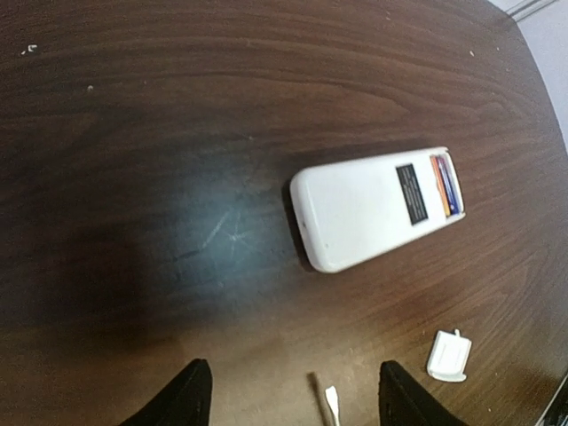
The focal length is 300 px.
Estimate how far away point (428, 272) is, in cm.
19.6
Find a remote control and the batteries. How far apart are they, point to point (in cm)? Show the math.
Remote control: pixel (368, 211), depth ~ 15.8 cm
Batteries: pixel (445, 183), depth ~ 19.3 cm
Offset in the image plane ~ 7.2 cm
Depth offset = 19.3 - 15.8 = 3.5 cm
Distance = sqrt(offset in the image plane**2 + depth offset**2) = sqrt(7.2**2 + 3.5**2) = 8.0 cm
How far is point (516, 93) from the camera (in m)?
0.316
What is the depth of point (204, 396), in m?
0.087
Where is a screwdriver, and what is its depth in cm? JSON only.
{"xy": [329, 402], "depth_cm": 15.6}
